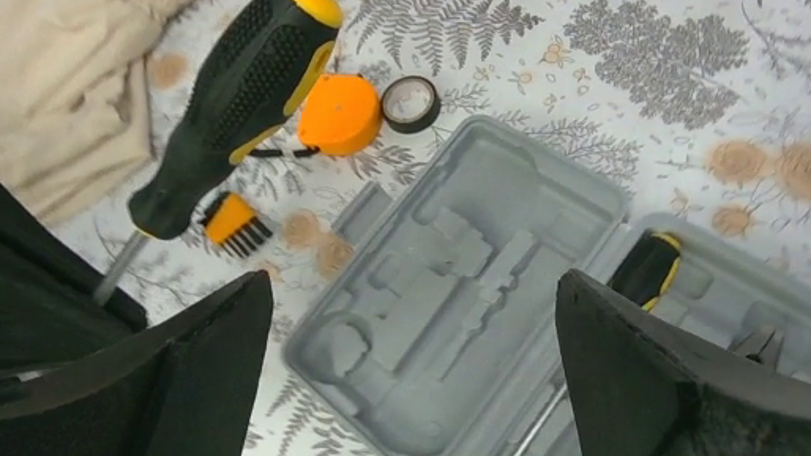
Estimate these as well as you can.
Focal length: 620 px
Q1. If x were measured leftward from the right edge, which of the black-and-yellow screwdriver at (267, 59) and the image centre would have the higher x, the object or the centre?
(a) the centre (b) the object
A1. (b)

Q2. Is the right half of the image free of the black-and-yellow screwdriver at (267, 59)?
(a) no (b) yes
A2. (b)

